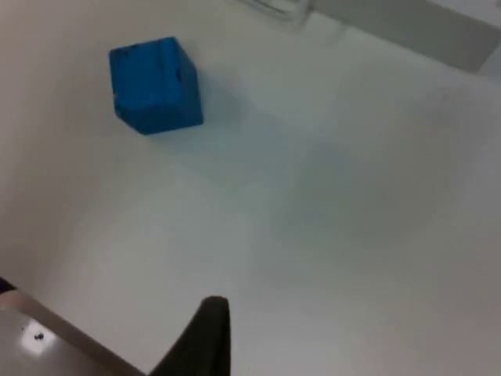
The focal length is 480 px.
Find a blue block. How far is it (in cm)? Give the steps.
Location: (153, 74)
Edge pixels: (146, 42), (163, 131)
Size in the image = sqrt((163 - 146)^2 + (131 - 42)^2) = 91 px
True size ≈ 6.4 cm
Distance from the camera = focal length * true size / size in the image = 480 * 6.4 / 91 = 33.8 cm
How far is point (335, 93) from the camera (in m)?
0.353
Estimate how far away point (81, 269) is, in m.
0.363
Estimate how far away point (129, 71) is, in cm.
32.8
